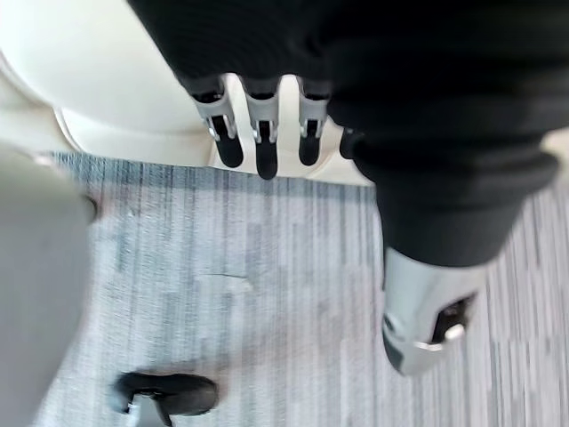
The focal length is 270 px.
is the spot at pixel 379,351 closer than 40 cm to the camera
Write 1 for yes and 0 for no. 0
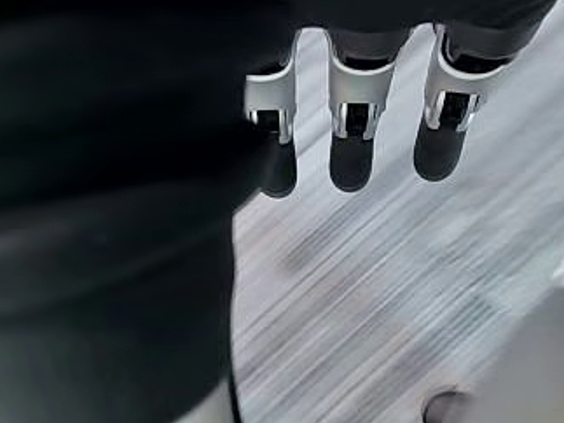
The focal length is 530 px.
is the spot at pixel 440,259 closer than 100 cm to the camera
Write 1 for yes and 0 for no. 1
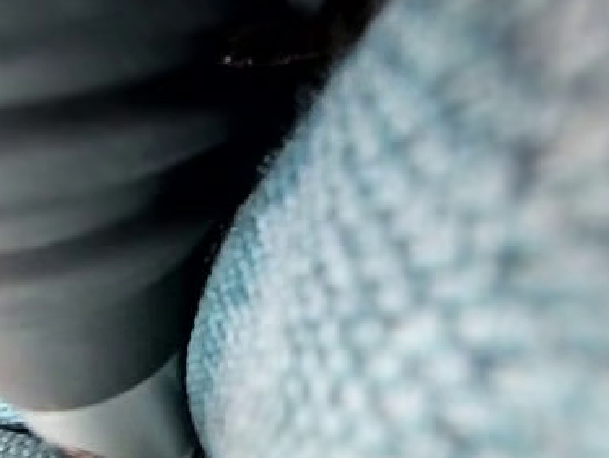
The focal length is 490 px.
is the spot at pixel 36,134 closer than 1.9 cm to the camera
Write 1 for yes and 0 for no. 0
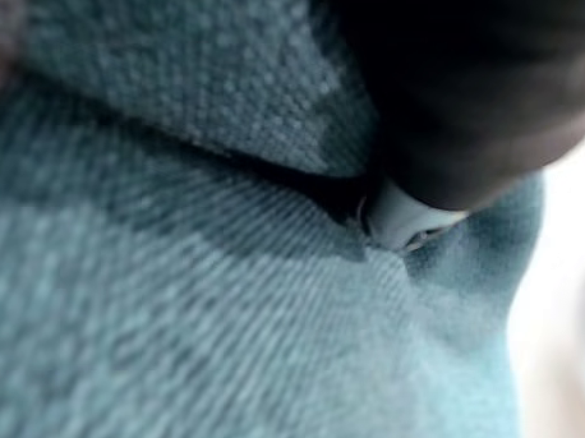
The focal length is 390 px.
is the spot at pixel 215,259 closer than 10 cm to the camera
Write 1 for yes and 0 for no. 1
